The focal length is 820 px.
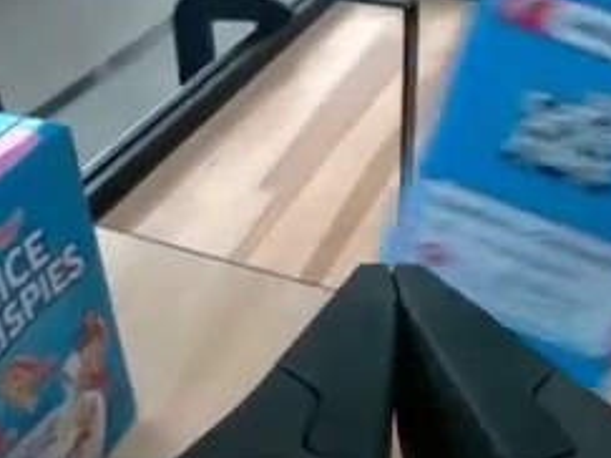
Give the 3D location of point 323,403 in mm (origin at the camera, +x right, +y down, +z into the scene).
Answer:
(2, 14, 68)

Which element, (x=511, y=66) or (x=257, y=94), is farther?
(x=257, y=94)

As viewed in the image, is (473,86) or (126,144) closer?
(473,86)

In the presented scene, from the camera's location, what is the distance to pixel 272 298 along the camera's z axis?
1.147 feet

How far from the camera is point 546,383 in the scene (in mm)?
72

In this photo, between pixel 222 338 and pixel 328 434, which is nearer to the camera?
pixel 328 434

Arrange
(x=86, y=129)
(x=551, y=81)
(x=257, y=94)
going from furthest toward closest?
(x=86, y=129), (x=257, y=94), (x=551, y=81)

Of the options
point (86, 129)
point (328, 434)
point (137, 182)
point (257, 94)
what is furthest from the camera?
point (86, 129)

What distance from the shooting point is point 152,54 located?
9.005ft

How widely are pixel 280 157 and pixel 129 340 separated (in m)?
0.216

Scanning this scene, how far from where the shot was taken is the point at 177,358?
324mm

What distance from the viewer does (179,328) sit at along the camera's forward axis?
337 millimetres

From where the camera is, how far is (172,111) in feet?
1.786

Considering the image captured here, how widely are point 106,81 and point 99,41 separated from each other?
0.341m

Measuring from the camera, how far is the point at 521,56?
0.125 m

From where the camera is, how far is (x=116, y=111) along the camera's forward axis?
2.413 m

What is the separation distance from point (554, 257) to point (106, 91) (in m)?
2.520

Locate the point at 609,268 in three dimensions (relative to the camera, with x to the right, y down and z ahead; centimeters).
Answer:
(4.9, 0.6, 13.0)

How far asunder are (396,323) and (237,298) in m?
0.267

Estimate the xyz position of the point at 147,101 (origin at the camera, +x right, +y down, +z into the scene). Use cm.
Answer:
(-47.9, -38.8, 246.6)

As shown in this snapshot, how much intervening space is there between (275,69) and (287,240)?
21.4 cm

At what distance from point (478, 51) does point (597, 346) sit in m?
0.052

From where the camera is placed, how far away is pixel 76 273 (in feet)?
0.826
